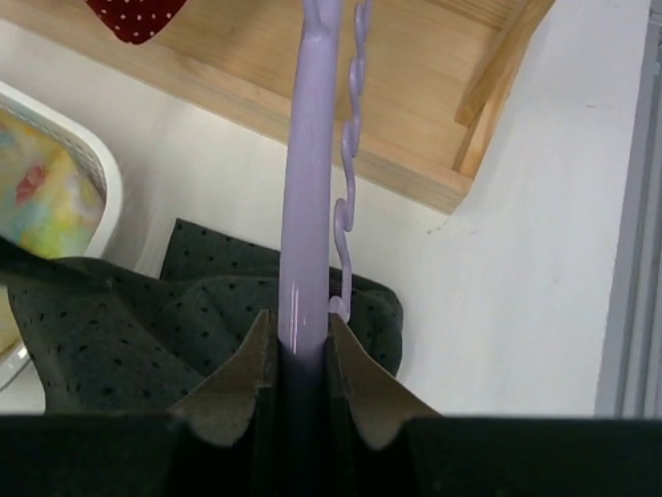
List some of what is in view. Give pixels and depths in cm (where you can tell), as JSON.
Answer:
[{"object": "skirt", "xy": [144, 315], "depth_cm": 34.9}, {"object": "hanger", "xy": [317, 127]}]

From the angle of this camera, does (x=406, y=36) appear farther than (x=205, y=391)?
Yes

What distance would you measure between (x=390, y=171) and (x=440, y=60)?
0.158 metres

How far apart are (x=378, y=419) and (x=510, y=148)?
0.500 m

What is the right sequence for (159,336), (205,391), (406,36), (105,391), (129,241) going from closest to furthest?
(205,391) < (105,391) < (159,336) < (129,241) < (406,36)

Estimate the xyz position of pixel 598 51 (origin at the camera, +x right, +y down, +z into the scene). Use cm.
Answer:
(29.0, -21.4, 57.5)

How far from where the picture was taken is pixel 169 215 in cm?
47.0

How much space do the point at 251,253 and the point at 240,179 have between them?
8.2cm

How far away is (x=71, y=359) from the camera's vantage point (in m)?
0.303

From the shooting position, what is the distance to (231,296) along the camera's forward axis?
0.378 m

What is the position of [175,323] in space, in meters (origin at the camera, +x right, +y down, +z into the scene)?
(-0.108, 0.052, 0.356)

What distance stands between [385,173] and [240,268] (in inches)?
6.12

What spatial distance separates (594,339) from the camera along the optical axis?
0.477m

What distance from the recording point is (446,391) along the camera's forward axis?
0.449 meters

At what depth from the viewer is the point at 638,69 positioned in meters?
0.573

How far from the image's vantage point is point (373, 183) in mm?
498

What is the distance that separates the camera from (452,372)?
1.491 feet

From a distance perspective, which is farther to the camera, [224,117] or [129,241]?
[224,117]
